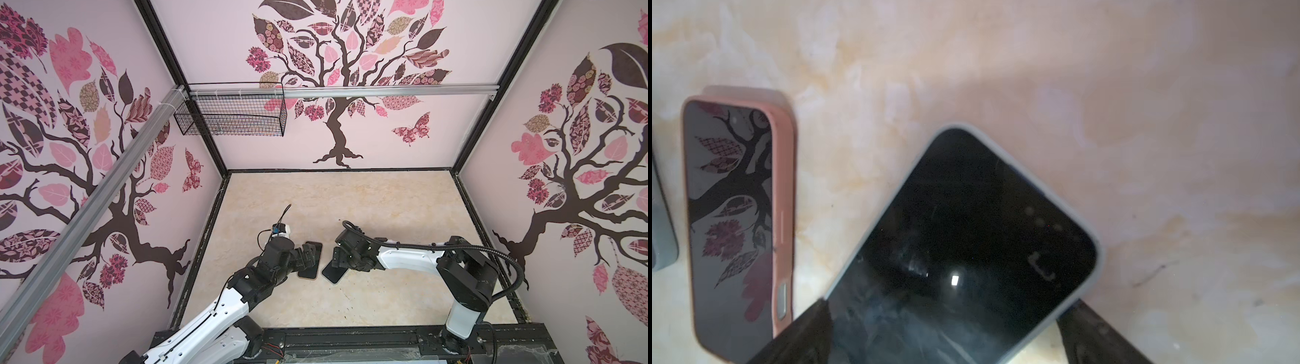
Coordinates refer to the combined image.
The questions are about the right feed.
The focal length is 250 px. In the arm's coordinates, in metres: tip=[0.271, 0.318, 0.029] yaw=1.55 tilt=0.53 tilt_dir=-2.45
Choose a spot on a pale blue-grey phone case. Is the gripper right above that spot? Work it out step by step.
Pale blue-grey phone case: at (961, 257)
Spot straight below the gripper: (947, 299)
Offset right in the picture ≈ 0.006 m
Offset up in the picture ≈ 0.017 m
Picture right, in the arm's axes = (cos(yaw), sin(yaw)) = (cos(1.55), sin(1.55)) = (0.021, 1.000)
Picture up, in the arm's axes = (-sin(yaw), cos(yaw)) = (-1.000, 0.021)
Move = offset right * picture right + offset up * picture up = 0.006 * (0.021, 1.000) + 0.017 * (-1.000, 0.021) = (-0.017, 0.006) m
Target = tip + move = (0.271, 0.318) + (-0.017, 0.006) = (0.254, 0.324) m
Length of the move = sqrt((-0.017)^2 + 0.006^2) = 0.018 m
Lined up (within 0.02 m)? 0.018 < 0.02, so yes
